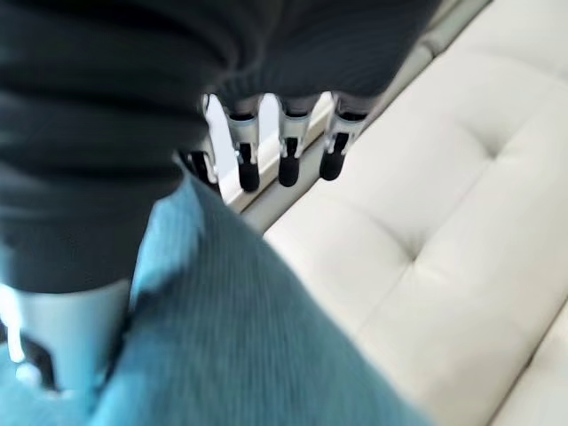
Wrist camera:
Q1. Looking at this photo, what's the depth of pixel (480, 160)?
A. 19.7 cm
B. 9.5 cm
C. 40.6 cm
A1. C. 40.6 cm

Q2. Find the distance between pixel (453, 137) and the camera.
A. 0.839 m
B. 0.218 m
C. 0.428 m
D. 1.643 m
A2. C. 0.428 m

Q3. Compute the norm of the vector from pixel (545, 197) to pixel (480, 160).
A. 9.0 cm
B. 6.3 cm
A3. A. 9.0 cm

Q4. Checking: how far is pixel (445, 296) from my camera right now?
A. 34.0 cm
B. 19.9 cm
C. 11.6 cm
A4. A. 34.0 cm

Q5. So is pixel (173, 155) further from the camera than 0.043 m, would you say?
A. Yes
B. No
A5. A. Yes

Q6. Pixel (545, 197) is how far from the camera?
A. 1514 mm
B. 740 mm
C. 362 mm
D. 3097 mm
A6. C. 362 mm

